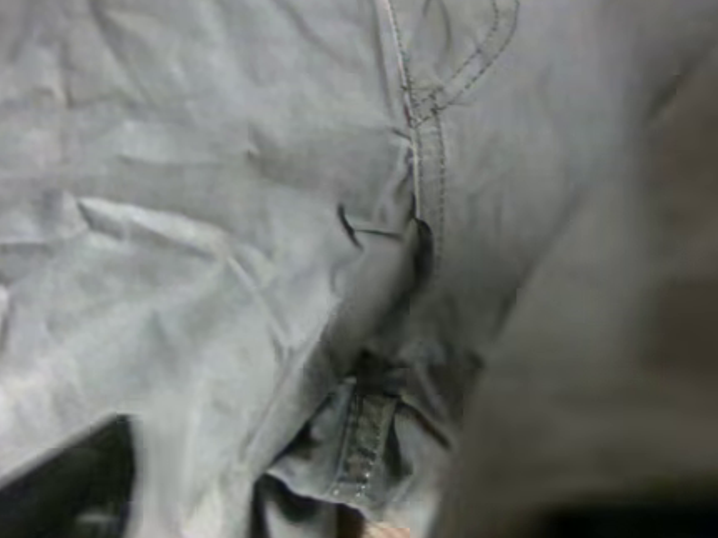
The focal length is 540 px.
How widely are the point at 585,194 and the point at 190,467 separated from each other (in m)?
0.164

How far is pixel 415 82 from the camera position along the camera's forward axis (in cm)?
19.2

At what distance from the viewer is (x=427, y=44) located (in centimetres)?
19.3

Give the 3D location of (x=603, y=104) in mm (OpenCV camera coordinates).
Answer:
(84, -56, 185)

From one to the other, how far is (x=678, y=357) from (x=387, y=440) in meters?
0.090

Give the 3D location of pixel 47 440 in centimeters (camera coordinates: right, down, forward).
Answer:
(-11.2, 6.2, 19.2)

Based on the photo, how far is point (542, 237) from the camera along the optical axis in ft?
0.599

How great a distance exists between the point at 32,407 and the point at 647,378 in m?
0.207

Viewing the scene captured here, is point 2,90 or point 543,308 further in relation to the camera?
point 2,90

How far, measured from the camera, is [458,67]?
7.53 inches

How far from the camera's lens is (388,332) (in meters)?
0.184

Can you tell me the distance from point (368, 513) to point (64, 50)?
0.204 meters

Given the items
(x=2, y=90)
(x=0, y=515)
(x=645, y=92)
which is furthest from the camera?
(x=2, y=90)

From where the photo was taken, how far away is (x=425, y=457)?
0.172 meters

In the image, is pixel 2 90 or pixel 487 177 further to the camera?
pixel 2 90

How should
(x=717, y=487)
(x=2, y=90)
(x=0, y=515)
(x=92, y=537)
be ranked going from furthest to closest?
1. (x=2, y=90)
2. (x=717, y=487)
3. (x=92, y=537)
4. (x=0, y=515)

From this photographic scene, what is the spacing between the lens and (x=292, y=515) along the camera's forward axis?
0.172m

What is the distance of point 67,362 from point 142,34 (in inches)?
4.99

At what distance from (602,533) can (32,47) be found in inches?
9.65

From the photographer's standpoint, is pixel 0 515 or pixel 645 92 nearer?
pixel 0 515

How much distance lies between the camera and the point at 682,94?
0.572 ft

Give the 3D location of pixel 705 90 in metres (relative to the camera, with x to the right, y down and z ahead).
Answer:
(0.108, -0.055, 0.167)

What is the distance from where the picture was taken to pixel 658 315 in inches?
6.29
